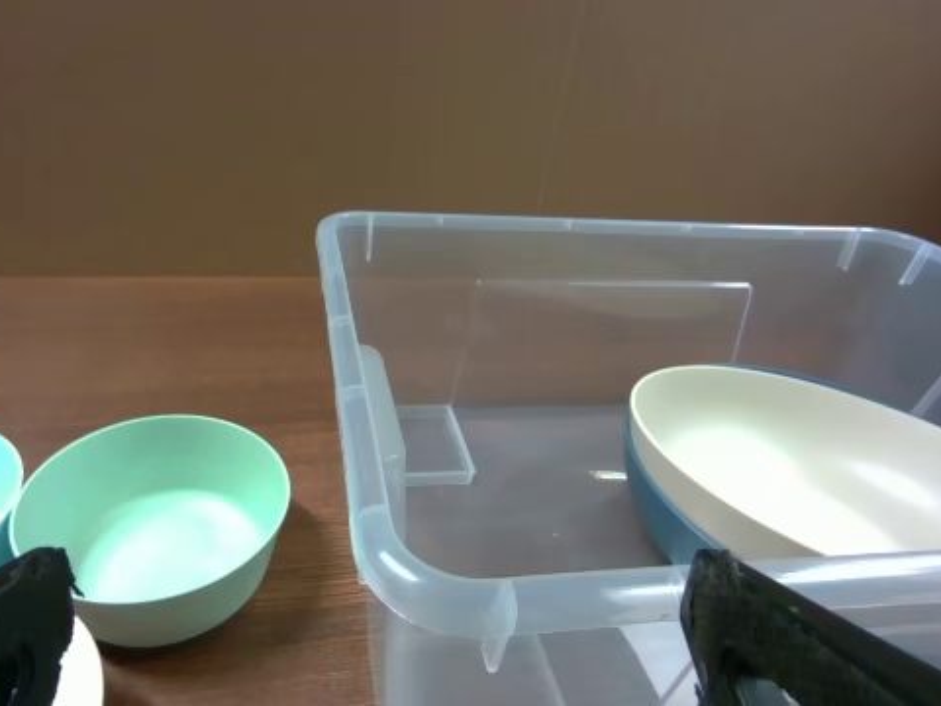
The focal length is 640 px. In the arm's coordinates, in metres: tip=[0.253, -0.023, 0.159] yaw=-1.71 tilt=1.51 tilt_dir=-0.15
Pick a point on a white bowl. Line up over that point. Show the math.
White bowl: at (808, 473)
Going straight down, the gripper lands: below the image
Offset right in the image ≈ 0.254 m
Offset up in the image ≈ 0.211 m
Image right, in the arm's axes = (cos(yaw), sin(yaw)) = (cos(-1.71), sin(-1.71)) = (-0.139, -0.990)
Image up, in the arm's axes = (-sin(yaw), cos(yaw)) = (0.990, -0.139)
Move = offset right · image right + offset up · image up = 0.254 · (-0.139, -0.990) + 0.211 · (0.990, -0.139) = (0.174, -0.281) m
New position = tip + move = (0.253, -0.023) + (0.174, -0.281) = (0.427, -0.304) m
Distance to move = √(0.174² + (-0.281)²) = 0.331 m
Lined up already (within 0.02 m)? 0.331 ≥ 0.02, so no
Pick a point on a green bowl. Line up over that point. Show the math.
Green bowl: at (155, 499)
Going straight down, the gripper lands: below the image
Offset right in the image ≈ -0.108 m
Offset up in the image ≈ 0.191 m
Image right, in the arm's axes = (cos(yaw), sin(yaw)) = (cos(-1.71), sin(-1.71)) = (-0.139, -0.990)
Image up, in the arm's axes = (-sin(yaw), cos(yaw)) = (0.990, -0.139)
Move = offset right · image right + offset up · image up = -0.108 · (-0.139, -0.990) + 0.191 · (0.990, -0.139) = (0.204, 0.080) m
New position = tip + move = (0.253, -0.023) + (0.204, 0.080) = (0.457, 0.057) m
Distance to move = √(0.204² + 0.080²) = 0.219 m
Lined up already (within 0.02 m)? 0.219 ≥ 0.02, so no
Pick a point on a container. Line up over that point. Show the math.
Container: at (504, 316)
Going straight down, the gripper lands: below the image
Offset right in the image ≈ 0.086 m
Offset up in the image ≈ 0.294 m
Image right, in the arm's axes = (cos(yaw), sin(yaw)) = (cos(-1.71), sin(-1.71)) = (-0.139, -0.990)
Image up, in the arm's axes = (-sin(yaw), cos(yaw)) = (0.990, -0.139)
Move = offset right · image right + offset up · image up = 0.086 · (-0.139, -0.990) + 0.294 · (0.990, -0.139) = (0.279, -0.126) m
New position = tip + move = (0.253, -0.023) + (0.279, -0.126) = (0.532, -0.149) m
Distance to move = √(0.279² + (-0.126)²) = 0.306 m
Lined up already (within 0.02 m)? 0.306 ≥ 0.02, so no
